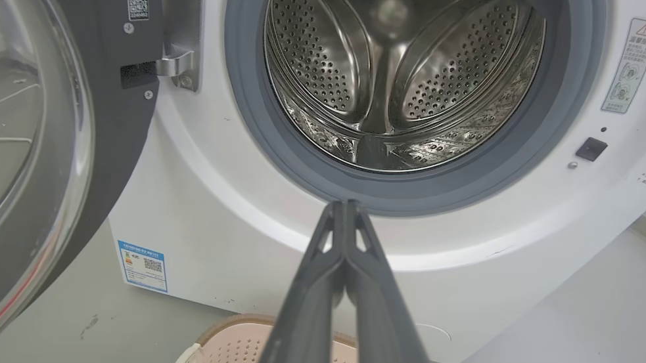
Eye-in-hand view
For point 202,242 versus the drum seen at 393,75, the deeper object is the drum seen at 393,75.
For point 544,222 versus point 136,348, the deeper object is point 136,348.
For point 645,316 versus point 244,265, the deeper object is point 645,316.
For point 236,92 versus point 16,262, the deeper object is point 236,92.
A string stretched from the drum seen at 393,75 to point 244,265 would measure 0.480 meters.
